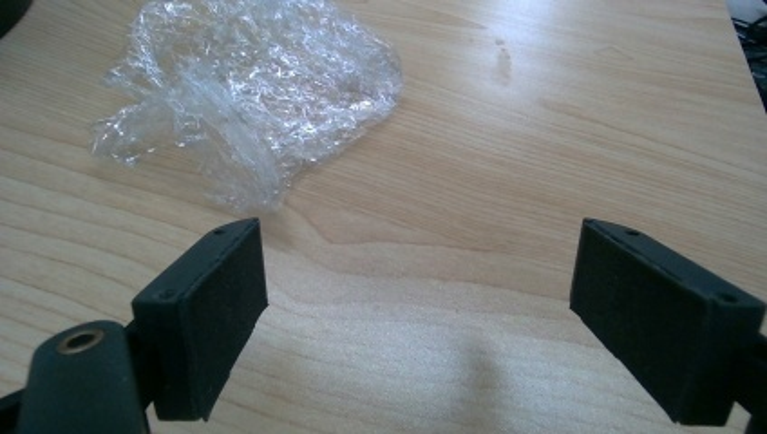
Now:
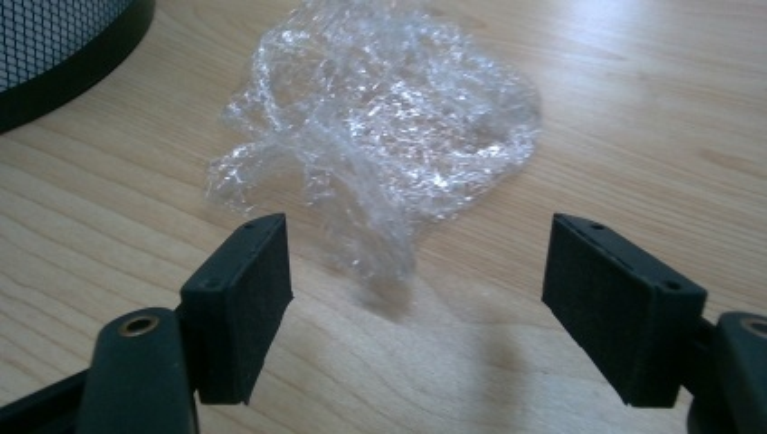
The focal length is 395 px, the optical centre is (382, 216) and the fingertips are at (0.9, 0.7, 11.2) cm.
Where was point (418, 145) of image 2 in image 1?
[297, 102]
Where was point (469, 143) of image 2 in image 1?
[342, 99]
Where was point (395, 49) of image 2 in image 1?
[271, 18]
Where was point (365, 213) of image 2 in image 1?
[244, 161]
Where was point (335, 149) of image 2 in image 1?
[216, 107]
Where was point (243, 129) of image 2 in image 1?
[127, 92]
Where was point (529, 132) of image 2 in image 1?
[393, 88]
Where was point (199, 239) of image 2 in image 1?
[89, 193]
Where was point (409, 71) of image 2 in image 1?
[285, 37]
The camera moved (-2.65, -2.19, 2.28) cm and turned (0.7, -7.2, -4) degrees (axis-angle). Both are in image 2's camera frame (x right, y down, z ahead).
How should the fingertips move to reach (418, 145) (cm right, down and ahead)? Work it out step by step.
In image 1: (297, 102)
Lens distortion: small
Corrected for the turn = (297, 102) rotated by (-0.7, 7.2, 4) degrees = (356, 105)
Parallax in x = 356 - 418 = -62 px
Pixels from centre = 356 - 382 = -26 px
Depth = (focal length * move right - pixels from centre * move ahead) / parallax = (395 * (-2.65) - (-26) * 2.28) / (-62) = (-1046.75 - (-59.28)) / (-62) = -987.47 / (-62) = 15.9 cm
Right of the camera = (x - centre x) * depth / focal length = (418 - 382) * 15.9 / 395 = 1.4 cm
Down from the camera = (y - centre y) * depth / focal length = (145 - 216) * 15.9 / 395 = -2.9 cm
Offset = (right, down, depth) - fingertips = (1.4, -2.9, 15.9) - (0.9, 0.7, 11.2) = (0.5, -3.6, 4.7) cm
Would closing now pinch that exact spot? no
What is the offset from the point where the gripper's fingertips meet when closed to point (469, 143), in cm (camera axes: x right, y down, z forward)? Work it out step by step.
In image 1: (342, 99)
Lens distortion: small
Corrected for the turn = (342, 99) rotated by (-0.7, 7.2, 4) degrees = (400, 104)
Parallax in x = 400 - 469 = -69 px
Pixels from centre = 400 - 382 = 18 px
Depth = (focal length * move right - pixels from centre * move ahead) / parallax = (395 * (-2.65) - 18 * 2.28) / (-69) = (-1046.75 - 41.04) / (-69) = -1087.79 / (-69) = 15.8 cm
Right of the camera = (x - centre x) * depth / focal length = (469 - 382) * 15.8 / 395 = 3.5 cm
Down from the camera = (y - centre y) * depth / focal length = (143 - 216) * 15.8 / 395 = -2.9 cm
Offset = (right, down, depth) - fingertips = (3.5, -2.9, 15.8) - (0.9, 0.7, 11.2) = (2.6, -3.6, 4.6) cm
Would closing now pinch that exact spot? no
